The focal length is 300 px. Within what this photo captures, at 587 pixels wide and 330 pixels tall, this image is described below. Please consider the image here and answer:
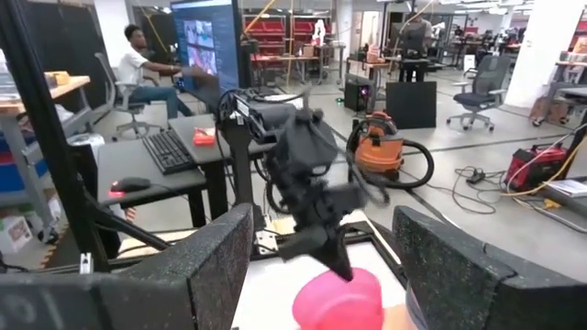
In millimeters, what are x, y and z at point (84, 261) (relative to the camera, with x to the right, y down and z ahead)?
(-515, 227, 709)

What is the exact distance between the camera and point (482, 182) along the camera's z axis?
333.0cm

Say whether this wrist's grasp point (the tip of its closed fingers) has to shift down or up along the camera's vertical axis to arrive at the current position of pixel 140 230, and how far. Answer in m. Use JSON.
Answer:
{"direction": "down", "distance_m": 0.137}

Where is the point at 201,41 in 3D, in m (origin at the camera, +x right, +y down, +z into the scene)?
(-0.420, -0.557, 1.294)

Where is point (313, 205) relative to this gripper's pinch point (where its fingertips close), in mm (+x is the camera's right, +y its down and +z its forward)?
(12, 33, 300)

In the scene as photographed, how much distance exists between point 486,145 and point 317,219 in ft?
15.97

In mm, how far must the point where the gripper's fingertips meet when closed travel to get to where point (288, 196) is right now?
316

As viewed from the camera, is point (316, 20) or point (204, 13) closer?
point (204, 13)

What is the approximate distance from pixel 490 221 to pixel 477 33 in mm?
4974

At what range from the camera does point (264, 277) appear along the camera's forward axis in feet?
2.51

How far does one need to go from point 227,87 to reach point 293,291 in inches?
31.81

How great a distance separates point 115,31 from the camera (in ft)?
14.96

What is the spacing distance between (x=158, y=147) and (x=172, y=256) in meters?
1.52

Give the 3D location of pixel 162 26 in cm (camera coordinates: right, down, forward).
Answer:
(-214.5, -227.6, 469.0)

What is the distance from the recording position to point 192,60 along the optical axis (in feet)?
4.80

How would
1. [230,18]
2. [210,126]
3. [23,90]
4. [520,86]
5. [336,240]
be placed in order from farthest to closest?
[520,86] > [210,126] > [230,18] > [23,90] > [336,240]

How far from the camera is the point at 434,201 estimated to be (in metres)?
2.96

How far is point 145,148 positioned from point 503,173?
148.36 inches

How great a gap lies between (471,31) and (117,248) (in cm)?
717.2

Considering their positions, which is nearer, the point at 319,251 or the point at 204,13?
the point at 319,251

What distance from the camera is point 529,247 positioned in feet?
7.60

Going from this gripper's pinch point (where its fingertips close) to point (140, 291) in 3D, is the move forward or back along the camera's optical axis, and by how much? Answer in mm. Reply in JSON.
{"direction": "back", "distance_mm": 65}

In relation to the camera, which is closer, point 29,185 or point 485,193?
point 29,185

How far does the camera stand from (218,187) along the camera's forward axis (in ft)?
3.91

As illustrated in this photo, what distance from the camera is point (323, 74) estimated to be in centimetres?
650.8

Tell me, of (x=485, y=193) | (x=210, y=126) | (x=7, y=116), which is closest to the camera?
(x=210, y=126)

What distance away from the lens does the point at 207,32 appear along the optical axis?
120.5 centimetres
